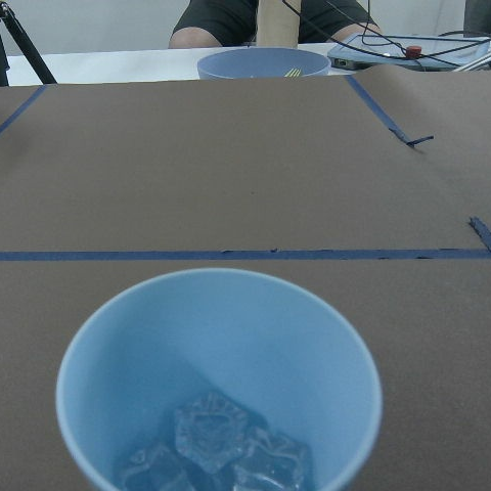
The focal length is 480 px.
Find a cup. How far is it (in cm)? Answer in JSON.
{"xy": [242, 335], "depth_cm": 15.4}
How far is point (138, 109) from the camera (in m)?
0.544
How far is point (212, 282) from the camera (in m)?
0.147
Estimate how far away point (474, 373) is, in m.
0.216
